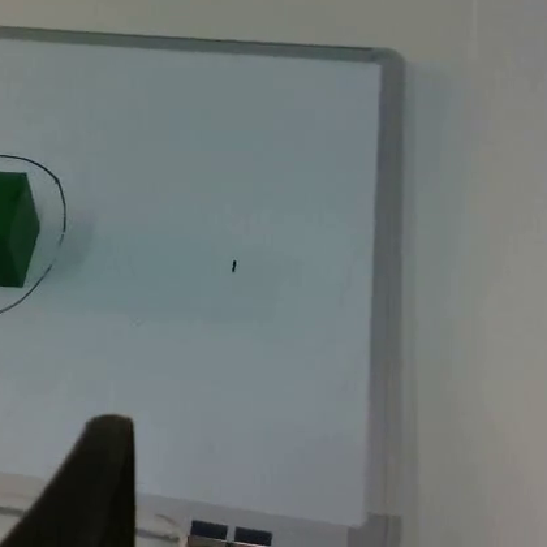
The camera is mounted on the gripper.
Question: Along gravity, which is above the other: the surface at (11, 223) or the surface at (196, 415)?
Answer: surface at (11, 223)

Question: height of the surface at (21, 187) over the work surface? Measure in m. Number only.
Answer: 0.054

